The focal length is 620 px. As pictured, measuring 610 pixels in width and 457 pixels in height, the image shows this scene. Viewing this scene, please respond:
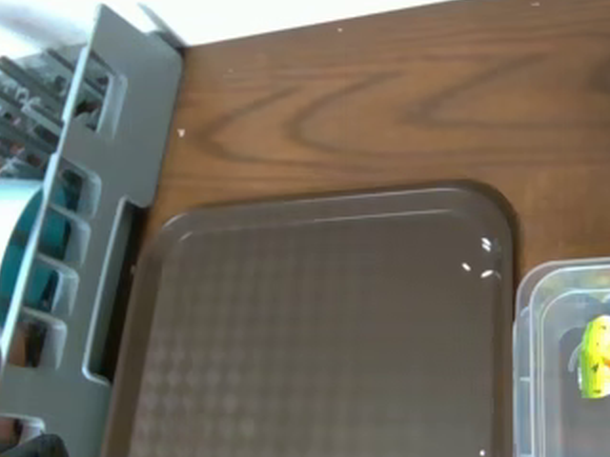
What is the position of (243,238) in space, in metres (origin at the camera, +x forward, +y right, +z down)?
(0.497, -0.047, 0.009)

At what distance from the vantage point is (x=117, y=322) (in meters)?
0.511

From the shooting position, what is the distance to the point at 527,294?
381 mm

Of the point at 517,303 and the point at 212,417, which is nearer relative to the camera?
the point at 517,303

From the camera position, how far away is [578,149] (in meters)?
0.407

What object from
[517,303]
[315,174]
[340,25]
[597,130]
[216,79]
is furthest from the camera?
[216,79]

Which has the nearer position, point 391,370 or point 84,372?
point 391,370

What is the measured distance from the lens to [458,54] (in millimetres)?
478

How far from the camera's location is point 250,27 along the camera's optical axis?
1.878 feet

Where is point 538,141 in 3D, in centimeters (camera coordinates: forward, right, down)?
(42.2, 16.4, -6.1)

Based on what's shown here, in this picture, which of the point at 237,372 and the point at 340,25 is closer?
the point at 237,372

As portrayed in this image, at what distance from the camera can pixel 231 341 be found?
1.528ft

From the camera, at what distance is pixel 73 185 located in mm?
490

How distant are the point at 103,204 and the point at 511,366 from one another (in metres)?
0.334

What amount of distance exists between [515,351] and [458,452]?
7.2cm

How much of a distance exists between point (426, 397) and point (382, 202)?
14.5 centimetres

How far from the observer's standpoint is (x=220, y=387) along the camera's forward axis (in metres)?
0.456

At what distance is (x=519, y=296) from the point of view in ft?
1.254

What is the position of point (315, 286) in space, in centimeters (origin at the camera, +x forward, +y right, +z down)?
(45.3, 0.9, 4.3)

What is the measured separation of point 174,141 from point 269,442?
11.26 inches

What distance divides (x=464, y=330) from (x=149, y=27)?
1.318 ft

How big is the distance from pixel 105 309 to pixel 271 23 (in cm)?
28.4

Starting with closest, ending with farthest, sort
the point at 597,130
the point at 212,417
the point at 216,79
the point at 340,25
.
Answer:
the point at 597,130 → the point at 212,417 → the point at 340,25 → the point at 216,79
